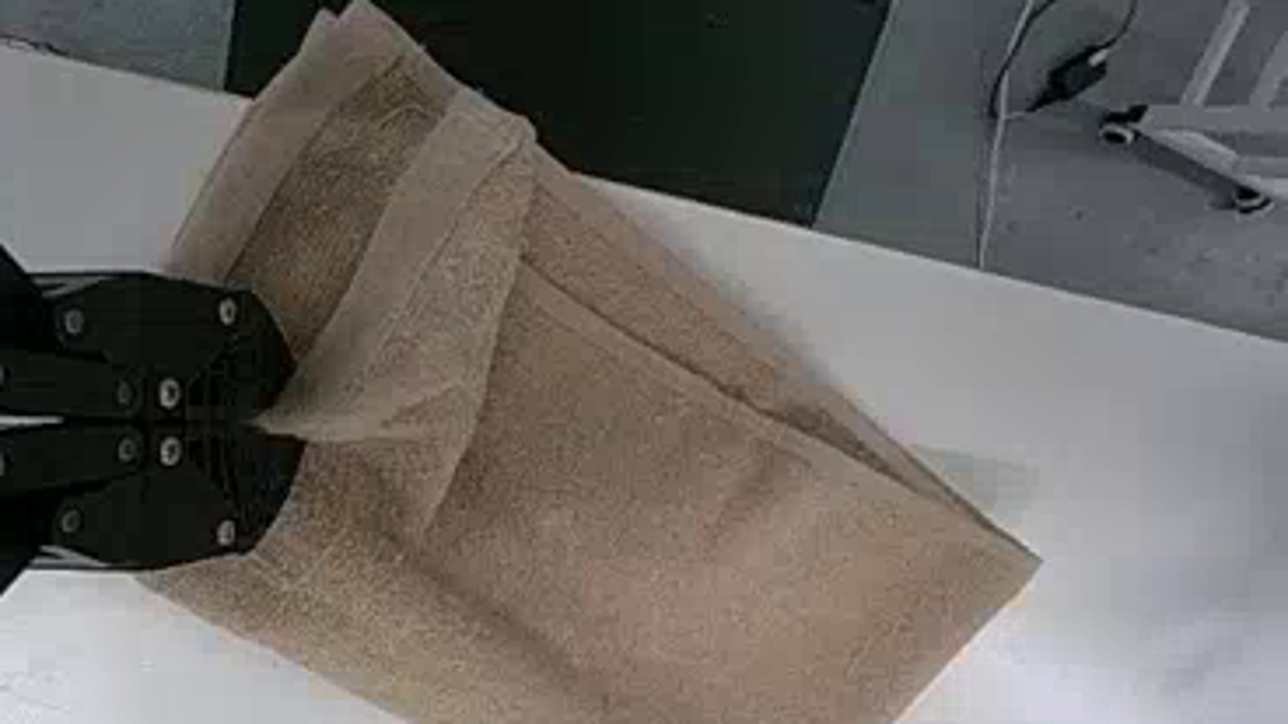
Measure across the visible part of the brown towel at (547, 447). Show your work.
True size ~ 19.1 cm
Edge pixels: (347, 686), (692, 277)
Size in pixels = sqrt((692 - 347)**2 + (686 - 277)**2) = 535 px
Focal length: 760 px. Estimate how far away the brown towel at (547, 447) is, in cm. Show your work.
Distance from the camera = focal length * true size / size in pixels = 760 * 19.1 / 535 = 27.1 cm
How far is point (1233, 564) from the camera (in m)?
0.468
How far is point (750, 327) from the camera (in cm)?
28.7
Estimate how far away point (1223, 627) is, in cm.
49.3
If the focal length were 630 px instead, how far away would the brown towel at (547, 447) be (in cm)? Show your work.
Distance from the camera = focal length * true size / size in pixels = 630 * 19.1 / 535 = 22.5 cm
